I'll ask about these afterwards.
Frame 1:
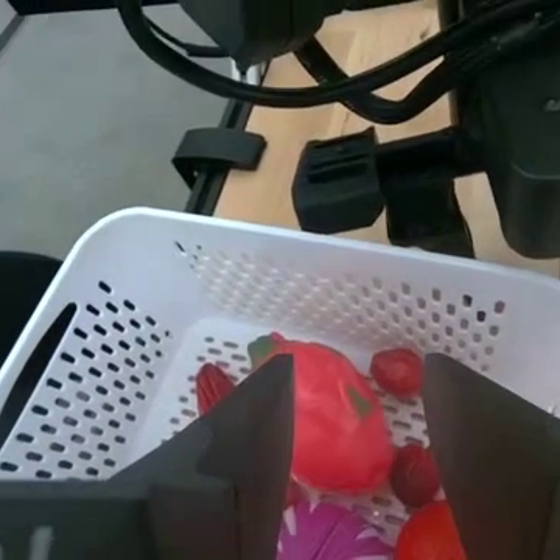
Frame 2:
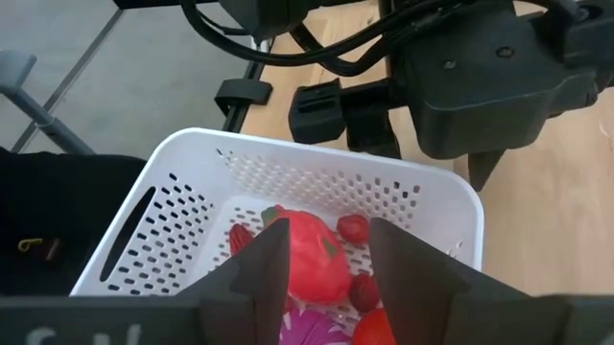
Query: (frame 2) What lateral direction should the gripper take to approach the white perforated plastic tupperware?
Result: left
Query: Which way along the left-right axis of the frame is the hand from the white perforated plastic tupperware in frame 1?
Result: right
